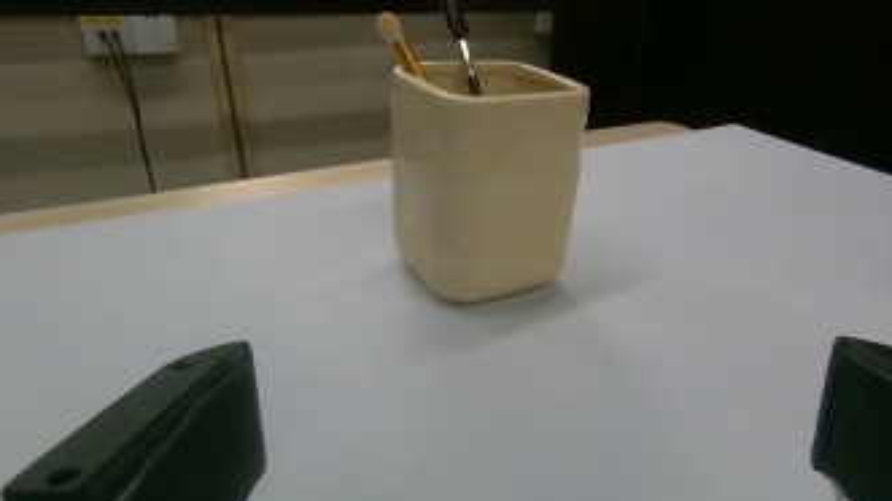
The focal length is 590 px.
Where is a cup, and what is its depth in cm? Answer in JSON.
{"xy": [486, 149], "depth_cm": 26.5}
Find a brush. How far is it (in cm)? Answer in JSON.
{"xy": [389, 30], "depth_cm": 29.0}
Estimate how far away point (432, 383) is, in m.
0.26
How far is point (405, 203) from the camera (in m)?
0.31
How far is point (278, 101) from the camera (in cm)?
140.8
